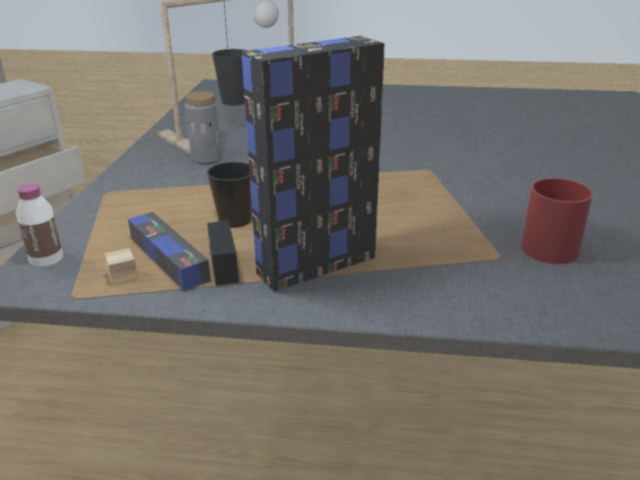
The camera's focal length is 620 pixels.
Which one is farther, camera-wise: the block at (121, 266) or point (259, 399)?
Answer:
point (259, 399)
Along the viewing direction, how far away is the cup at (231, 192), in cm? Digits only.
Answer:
101.3
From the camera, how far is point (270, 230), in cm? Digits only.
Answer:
83.9
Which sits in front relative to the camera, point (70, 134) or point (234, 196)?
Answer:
point (234, 196)
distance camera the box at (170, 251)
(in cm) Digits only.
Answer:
91.3
